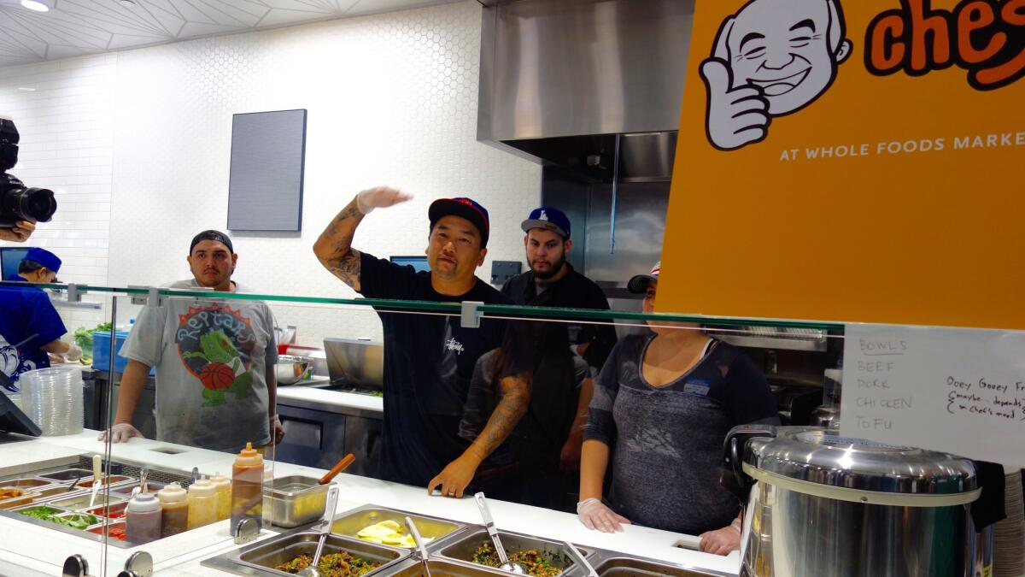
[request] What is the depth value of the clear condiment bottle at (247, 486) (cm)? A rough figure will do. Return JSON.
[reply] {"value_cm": 193}
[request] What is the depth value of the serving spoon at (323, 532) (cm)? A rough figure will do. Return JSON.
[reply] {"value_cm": 186}
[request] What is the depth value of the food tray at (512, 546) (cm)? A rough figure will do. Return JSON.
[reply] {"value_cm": 179}
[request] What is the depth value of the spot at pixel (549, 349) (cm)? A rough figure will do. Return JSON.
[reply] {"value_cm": 189}
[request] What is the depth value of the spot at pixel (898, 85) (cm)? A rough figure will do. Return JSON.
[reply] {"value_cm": 110}
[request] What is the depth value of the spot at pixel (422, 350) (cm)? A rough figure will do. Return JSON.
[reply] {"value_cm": 197}
